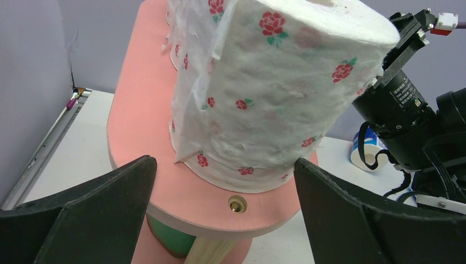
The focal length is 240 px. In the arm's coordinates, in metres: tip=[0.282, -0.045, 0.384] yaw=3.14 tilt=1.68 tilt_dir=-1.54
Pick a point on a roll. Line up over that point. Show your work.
Roll: at (298, 50)
Spot straight below the gripper: (217, 175)
Error right in the picture ~ 0.005 m
Error up in the picture ~ -0.011 m (measured parallel to the ground, though from here the point appears above the landing spot)
Picture right, in the arm's axes = (cos(yaw), sin(yaw)) = (cos(3.14), sin(3.14)) = (-1.000, 0.002)
Picture up, in the arm's axes = (-sin(yaw), cos(yaw)) = (-0.002, -1.000)
Move = error right * picture right + error up * picture up = 0.005 * (-1.000, 0.002) + (-0.011) * (-0.002, -1.000) = (-0.005, 0.011) m
New position = tip + move = (0.282, -0.045) + (-0.005, 0.011) = (0.277, -0.034) m
Length of the move = sqrt((-0.005)**2 + 0.011**2) = 0.012 m
Lined up already (within 0.02 m)? 0.012 < 0.02, so yes
